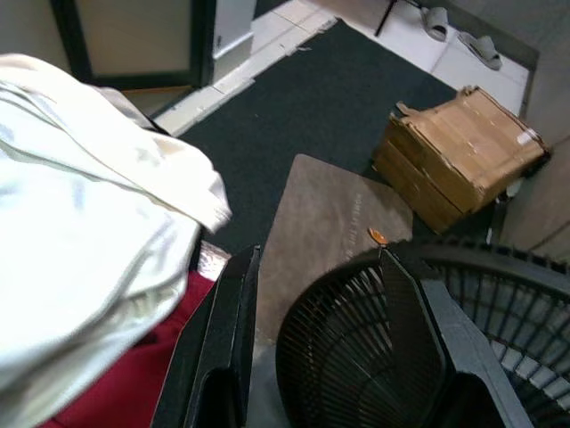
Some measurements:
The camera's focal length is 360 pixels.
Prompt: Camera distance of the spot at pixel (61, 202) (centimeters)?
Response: 18.8 cm

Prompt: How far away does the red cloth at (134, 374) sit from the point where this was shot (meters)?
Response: 0.179 m

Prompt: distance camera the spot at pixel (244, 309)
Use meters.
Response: 0.081 m

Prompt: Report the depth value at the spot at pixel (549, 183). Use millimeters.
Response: 846 mm

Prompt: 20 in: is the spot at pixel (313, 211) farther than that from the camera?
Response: yes

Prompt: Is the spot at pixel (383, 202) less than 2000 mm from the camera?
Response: yes

